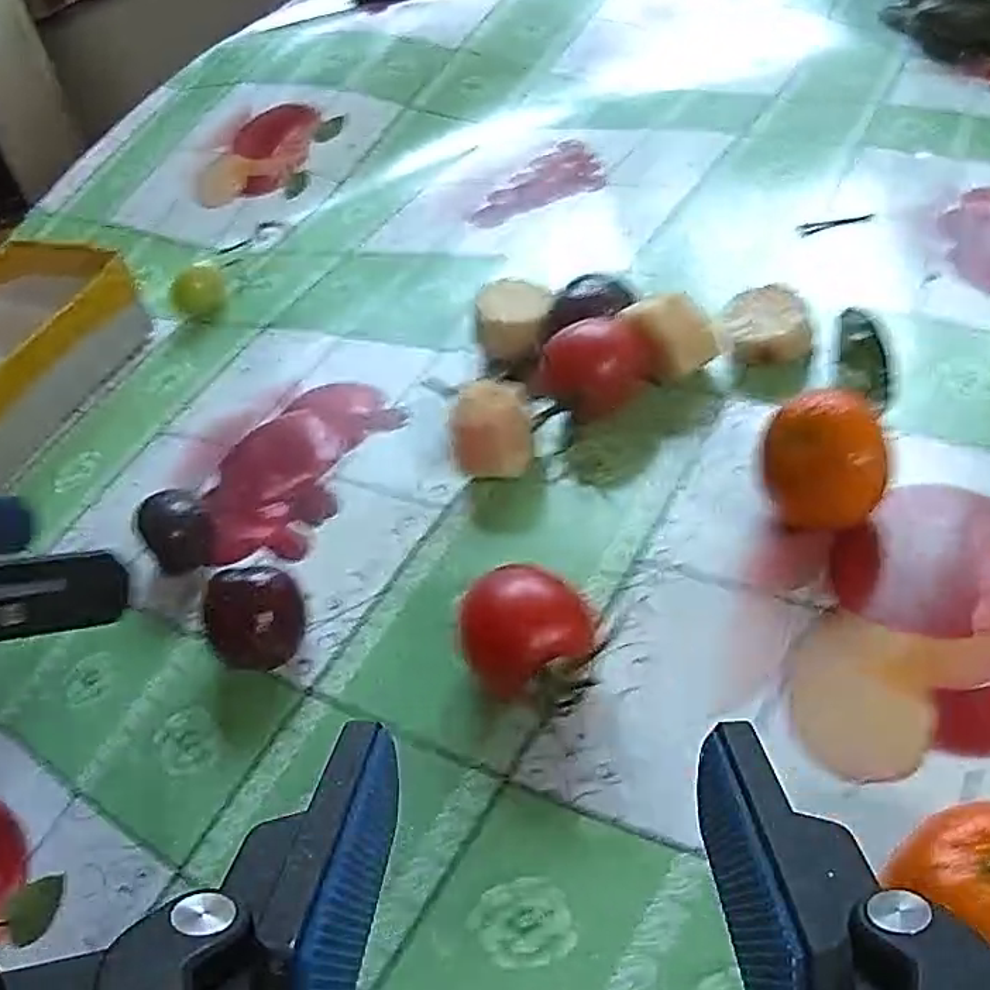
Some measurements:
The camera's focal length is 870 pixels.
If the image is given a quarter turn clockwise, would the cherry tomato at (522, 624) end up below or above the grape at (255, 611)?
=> below
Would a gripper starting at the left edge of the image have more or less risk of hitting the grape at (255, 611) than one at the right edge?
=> more
